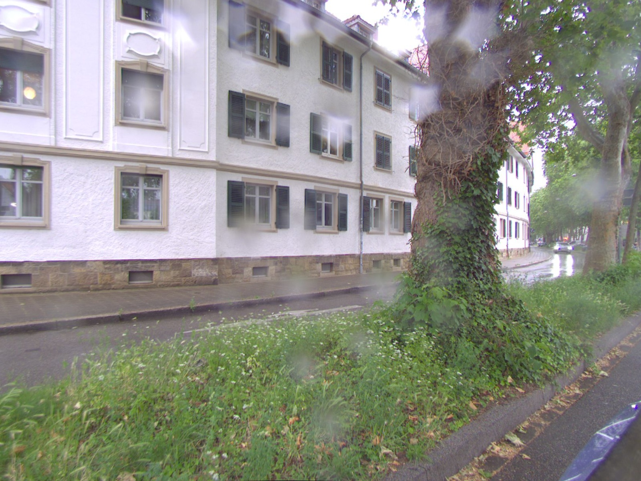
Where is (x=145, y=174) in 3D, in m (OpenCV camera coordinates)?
(-5.32, -1.92, 11.72)

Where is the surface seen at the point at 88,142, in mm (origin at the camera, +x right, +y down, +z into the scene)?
(-6604, -2680, 10827)

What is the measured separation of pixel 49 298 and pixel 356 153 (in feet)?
42.0

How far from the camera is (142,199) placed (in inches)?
460

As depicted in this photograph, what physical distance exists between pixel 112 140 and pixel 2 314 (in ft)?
18.1

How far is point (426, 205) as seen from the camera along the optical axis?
5.13 metres

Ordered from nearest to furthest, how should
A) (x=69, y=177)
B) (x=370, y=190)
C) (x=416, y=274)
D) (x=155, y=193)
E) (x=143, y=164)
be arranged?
(x=416, y=274) → (x=69, y=177) → (x=143, y=164) → (x=155, y=193) → (x=370, y=190)

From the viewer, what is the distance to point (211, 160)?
40.7 ft

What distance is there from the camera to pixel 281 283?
13295 millimetres

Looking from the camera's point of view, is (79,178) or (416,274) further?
(79,178)

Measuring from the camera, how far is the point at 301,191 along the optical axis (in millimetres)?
15216

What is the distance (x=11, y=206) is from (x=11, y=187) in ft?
1.65

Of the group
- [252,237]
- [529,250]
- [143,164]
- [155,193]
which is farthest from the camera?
[529,250]

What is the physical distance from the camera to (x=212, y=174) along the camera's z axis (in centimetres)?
1253

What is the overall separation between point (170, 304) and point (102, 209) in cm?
417

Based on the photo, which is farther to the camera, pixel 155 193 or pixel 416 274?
pixel 155 193

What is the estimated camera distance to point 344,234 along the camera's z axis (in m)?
17.1

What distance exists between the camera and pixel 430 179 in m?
5.14

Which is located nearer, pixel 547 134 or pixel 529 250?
pixel 547 134

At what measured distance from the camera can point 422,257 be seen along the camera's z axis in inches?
198

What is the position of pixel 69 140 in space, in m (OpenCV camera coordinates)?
(-7.02, -2.69, 10.59)

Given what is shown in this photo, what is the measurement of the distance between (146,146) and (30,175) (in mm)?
3261

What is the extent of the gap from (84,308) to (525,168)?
4527cm
